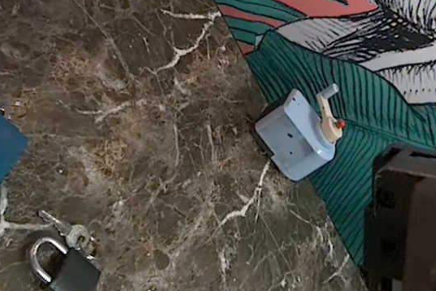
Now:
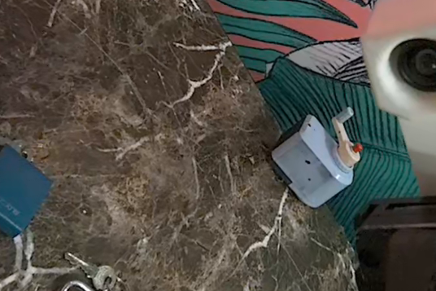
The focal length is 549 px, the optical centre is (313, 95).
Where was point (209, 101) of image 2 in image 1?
[194, 70]
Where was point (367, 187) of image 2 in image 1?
[349, 164]
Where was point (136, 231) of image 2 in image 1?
[112, 193]
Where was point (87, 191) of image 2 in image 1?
[64, 152]
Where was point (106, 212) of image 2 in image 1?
[82, 172]
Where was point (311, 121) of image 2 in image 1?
[295, 95]
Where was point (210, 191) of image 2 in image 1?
[190, 159]
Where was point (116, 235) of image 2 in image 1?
[92, 196]
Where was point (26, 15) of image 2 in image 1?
out of view
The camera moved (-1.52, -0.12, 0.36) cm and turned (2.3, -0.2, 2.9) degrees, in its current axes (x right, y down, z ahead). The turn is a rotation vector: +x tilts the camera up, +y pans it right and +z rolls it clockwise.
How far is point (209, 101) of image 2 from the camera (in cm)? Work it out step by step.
Match in image 1: (194, 70)
Lens distortion: small
With the camera's turn undone = (194, 70) rotated by (-2.3, 0.2, -2.9) degrees = (196, 98)
Disparity in x = 196 - 209 = -13 px
Pixels from centre = 196 - 313 = -117 px
Depth = (focal length * move right - pixels from centre * move ahead) / disparity = (549 * (-1.52) - (-117) * 0.36) / (-13) = (-834.48 - (-42.12)) / (-13) = -792.36 / (-13) = 61.0 cm
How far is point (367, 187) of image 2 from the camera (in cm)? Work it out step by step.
Match in image 1: (349, 164)
Lens distortion: small, but non-square pixels can throw off triangulation
Depth ~ 77.4 cm
